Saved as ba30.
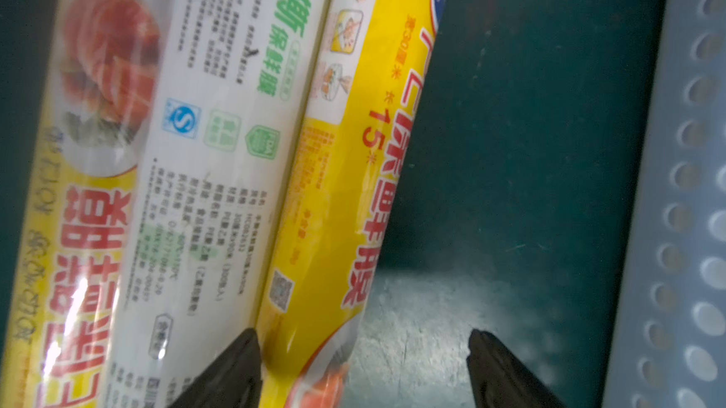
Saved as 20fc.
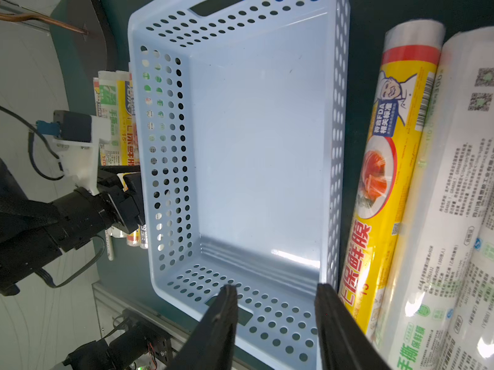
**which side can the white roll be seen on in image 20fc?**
right

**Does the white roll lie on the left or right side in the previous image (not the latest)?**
left

